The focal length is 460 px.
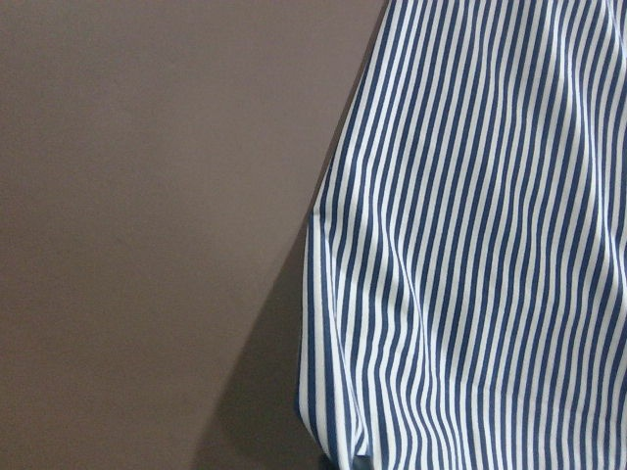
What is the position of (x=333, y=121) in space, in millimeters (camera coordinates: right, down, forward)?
(11, -65, 257)

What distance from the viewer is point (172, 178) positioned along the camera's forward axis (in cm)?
22.3

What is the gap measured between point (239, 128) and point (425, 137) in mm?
113

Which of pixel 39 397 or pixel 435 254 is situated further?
pixel 435 254

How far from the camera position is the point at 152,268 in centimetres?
21.6

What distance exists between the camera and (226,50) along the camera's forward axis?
9.24 inches

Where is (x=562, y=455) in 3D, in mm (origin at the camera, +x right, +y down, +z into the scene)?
(151, 132, 275)

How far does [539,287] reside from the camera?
28.8 centimetres

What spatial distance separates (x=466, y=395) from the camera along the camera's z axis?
0.887 ft

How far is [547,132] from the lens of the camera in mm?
287

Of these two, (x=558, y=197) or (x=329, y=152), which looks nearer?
(x=329, y=152)

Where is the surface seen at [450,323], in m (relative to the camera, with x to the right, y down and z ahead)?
(0.081, 0.051, 0.271)

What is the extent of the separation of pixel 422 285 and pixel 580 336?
0.112 metres

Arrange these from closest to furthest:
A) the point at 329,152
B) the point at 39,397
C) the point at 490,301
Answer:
the point at 39,397, the point at 329,152, the point at 490,301

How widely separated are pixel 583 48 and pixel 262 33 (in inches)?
8.18

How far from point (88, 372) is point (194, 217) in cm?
8.5

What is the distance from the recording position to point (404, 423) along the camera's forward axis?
0.788 ft

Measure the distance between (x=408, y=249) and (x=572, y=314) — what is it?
0.393ft

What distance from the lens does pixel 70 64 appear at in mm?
223

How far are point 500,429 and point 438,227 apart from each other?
0.124 metres

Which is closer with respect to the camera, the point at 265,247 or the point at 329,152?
the point at 265,247

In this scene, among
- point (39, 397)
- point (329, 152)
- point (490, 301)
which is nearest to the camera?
point (39, 397)

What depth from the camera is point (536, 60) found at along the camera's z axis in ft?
0.928
